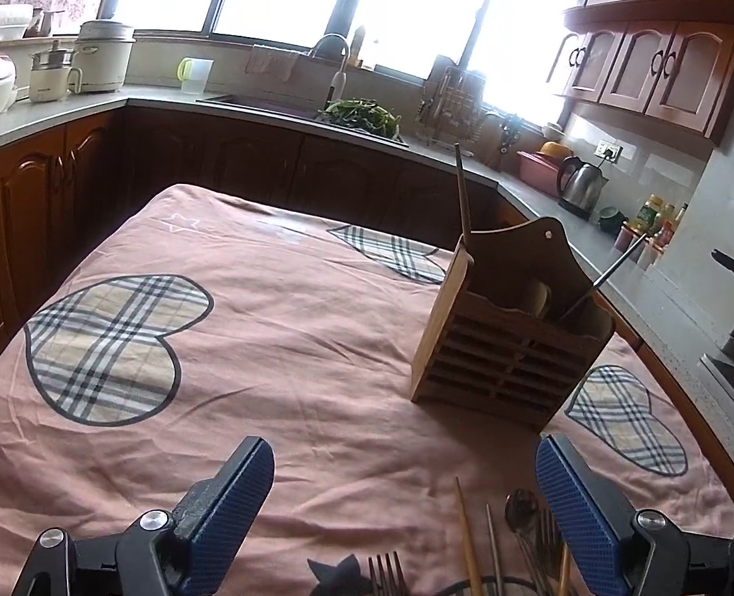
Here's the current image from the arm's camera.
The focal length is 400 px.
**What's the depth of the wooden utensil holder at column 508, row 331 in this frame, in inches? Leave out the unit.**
12.2

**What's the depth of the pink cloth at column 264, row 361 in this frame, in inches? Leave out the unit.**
13.2

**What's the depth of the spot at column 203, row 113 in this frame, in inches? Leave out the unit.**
48.0

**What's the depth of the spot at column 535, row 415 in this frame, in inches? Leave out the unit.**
13.8

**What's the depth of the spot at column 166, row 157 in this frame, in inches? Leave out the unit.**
50.7

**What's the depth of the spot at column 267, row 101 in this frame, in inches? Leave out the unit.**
64.9

